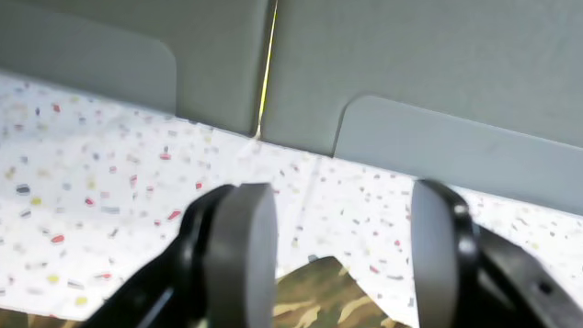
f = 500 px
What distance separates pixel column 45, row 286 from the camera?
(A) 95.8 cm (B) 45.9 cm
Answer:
B
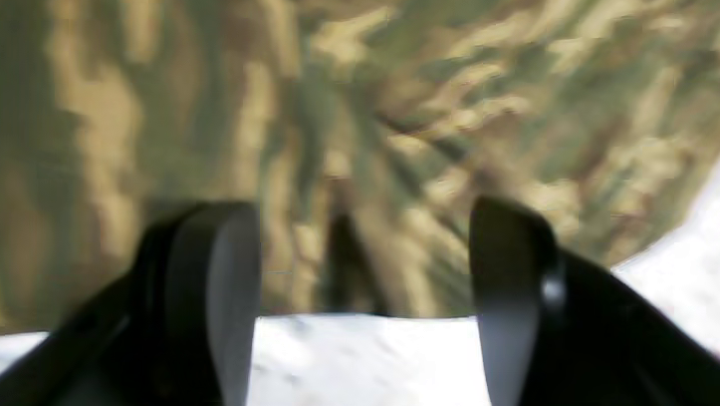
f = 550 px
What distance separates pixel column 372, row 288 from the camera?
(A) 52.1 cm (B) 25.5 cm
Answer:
B
